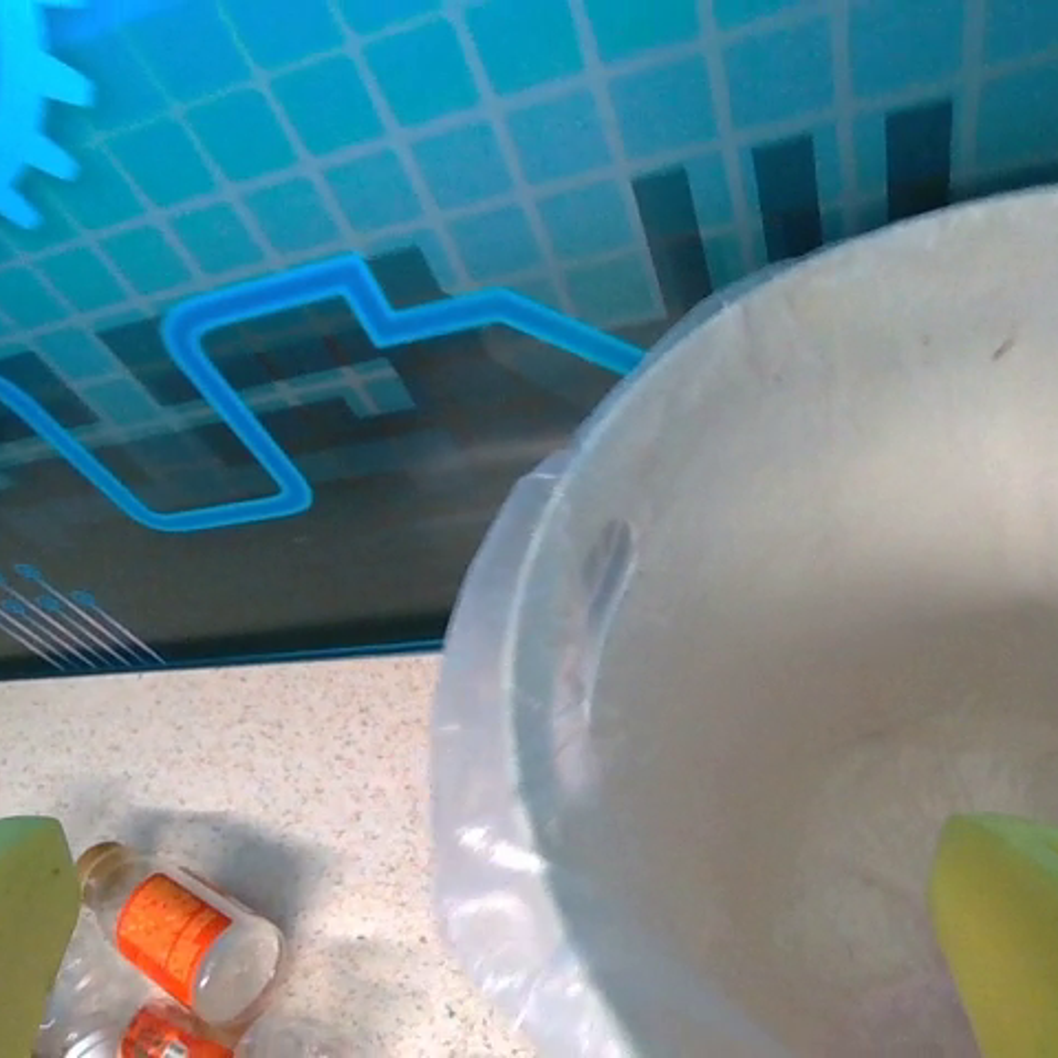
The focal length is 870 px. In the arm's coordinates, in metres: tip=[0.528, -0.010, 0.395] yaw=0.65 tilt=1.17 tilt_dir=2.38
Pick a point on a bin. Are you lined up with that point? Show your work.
Bin: pixel (814, 552)
Going straight down, the gripper lands at: (666, 1014)
Gap right in the picture ~ 0.056 m
Gap up in the picture ~ 0.157 m
Picture right, in the arm's axes = (cos(yaw), sin(yaw)) = (cos(0.65), sin(0.65)) = (0.796, 0.605)
Picture up, in the arm's axes = (-sin(yaw), cos(yaw)) = (-0.605, 0.796)
Move = gap right * picture right + gap up * picture up = 0.056 * (0.796, 0.605) + 0.157 * (-0.605, 0.796) = (-0.050, 0.159) m
Goal = tip + move = (0.528, -0.010) + (-0.050, 0.159) = (0.478, 0.149) m
Distance to move = sqrt((-0.050)**2 + 0.159**2) = 0.167 m
Lined up (within 0.02 m)? 0.167 >= 0.02, so no
